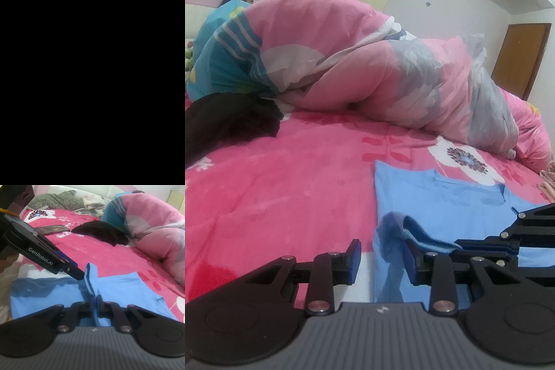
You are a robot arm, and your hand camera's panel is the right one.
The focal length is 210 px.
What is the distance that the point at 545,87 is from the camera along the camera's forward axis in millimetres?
1390

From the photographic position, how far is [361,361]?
0.039 meters

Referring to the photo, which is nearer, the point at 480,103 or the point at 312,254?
the point at 312,254

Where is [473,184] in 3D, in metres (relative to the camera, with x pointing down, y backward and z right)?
(-0.003, -0.399, 0.211)

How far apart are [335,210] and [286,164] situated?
105 mm

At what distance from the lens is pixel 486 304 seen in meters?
0.055

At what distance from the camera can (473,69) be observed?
1.806ft

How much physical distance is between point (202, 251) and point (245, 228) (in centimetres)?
4.7

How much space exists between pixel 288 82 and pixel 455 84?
42.8cm

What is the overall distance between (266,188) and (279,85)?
0.325m

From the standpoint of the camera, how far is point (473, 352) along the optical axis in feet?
0.124

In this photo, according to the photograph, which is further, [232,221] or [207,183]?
[207,183]

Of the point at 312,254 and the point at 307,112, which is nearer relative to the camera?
the point at 312,254

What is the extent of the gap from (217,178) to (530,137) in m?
1.045

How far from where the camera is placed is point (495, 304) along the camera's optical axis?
0.054 m

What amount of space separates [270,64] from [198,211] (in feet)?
1.161

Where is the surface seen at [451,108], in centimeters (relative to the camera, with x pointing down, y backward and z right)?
(-21.5, -53.6, 22.3)

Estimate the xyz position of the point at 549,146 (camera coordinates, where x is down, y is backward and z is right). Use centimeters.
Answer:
(-19.1, -70.8, 81.6)

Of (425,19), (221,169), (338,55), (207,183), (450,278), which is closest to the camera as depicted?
(450,278)

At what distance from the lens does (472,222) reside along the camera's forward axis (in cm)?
27.7

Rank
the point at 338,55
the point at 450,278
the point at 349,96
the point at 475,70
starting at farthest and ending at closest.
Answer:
the point at 475,70
the point at 349,96
the point at 338,55
the point at 450,278

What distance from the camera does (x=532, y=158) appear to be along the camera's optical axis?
0.740 meters

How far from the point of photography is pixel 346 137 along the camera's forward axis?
409mm
